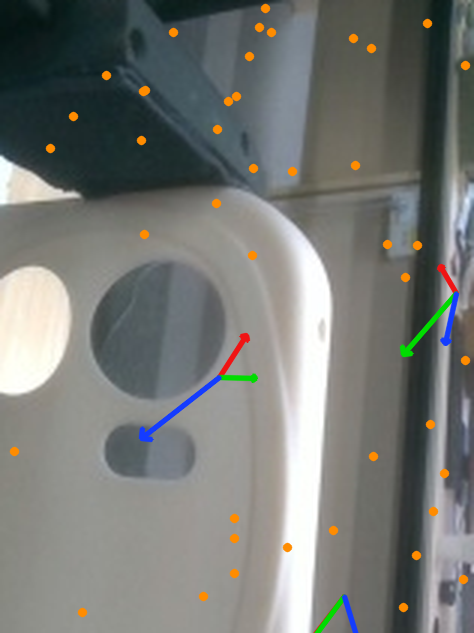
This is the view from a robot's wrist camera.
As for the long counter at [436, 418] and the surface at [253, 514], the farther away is the long counter at [436, 418].
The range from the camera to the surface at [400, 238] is 1.68 m.
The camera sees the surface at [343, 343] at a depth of 1.66 m.
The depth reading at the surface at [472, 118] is 1.72 m.
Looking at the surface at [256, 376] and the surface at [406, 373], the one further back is the surface at [406, 373].
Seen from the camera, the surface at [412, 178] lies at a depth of 1.71 m.
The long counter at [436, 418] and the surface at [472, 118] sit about 0.98 m from each other.
